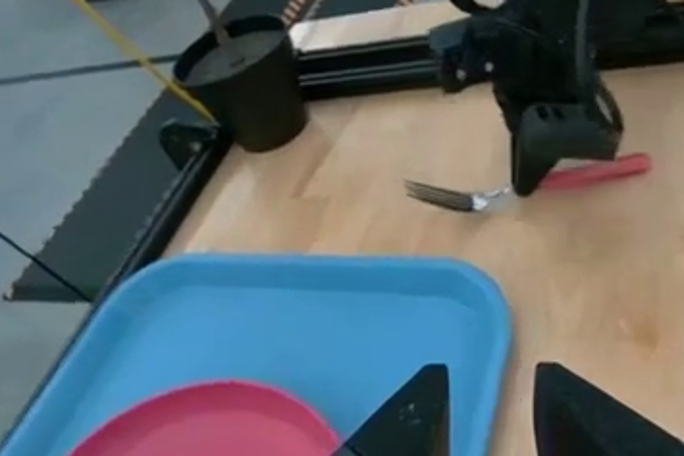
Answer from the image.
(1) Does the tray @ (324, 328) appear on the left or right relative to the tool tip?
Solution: Left.
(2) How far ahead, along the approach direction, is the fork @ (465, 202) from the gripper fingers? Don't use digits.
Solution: Forty-one centimetres.
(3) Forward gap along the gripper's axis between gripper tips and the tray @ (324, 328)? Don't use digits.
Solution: Thirty-four centimetres.
